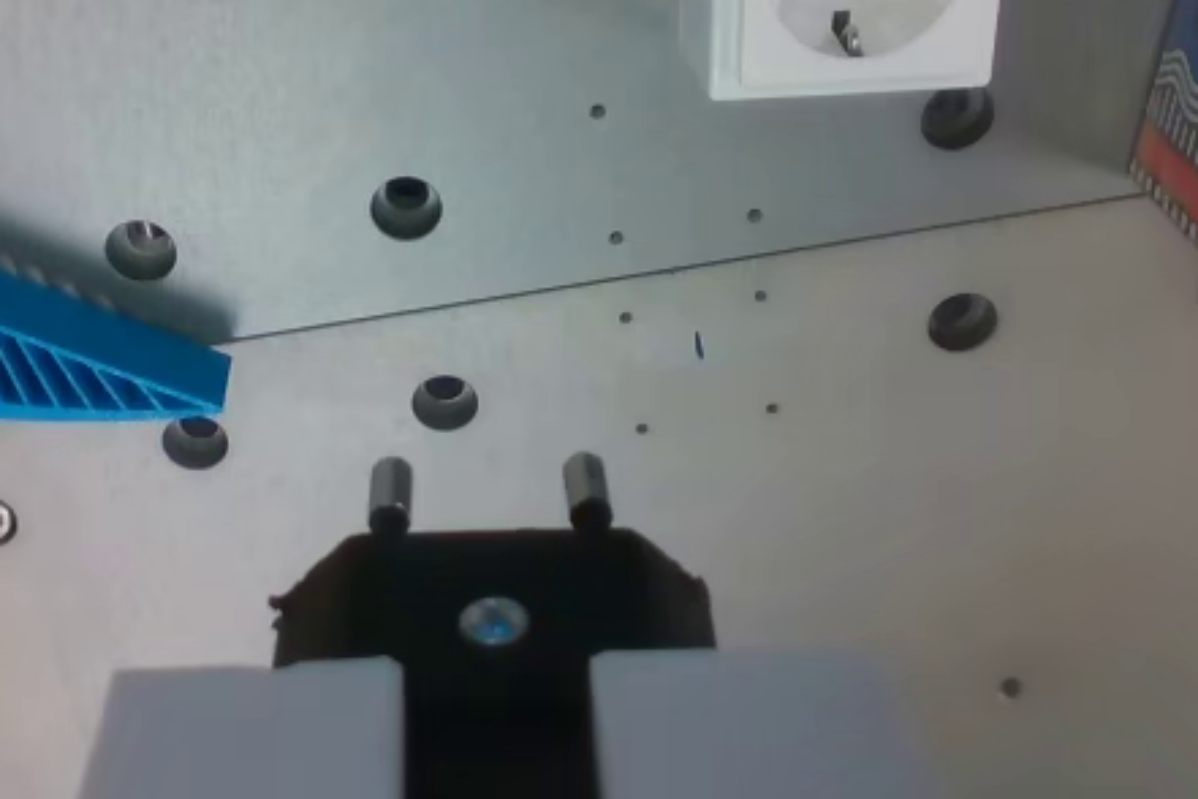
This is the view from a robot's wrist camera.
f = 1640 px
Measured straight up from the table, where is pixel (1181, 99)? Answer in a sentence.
Measured up from the table, pixel (1181, 99) is at 2.0 centimetres.

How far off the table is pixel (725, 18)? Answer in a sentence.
Pixel (725, 18) is 4.8 centimetres above the table.

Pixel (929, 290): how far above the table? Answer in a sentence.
Measured up from the table, pixel (929, 290) is at 0.0 centimetres.

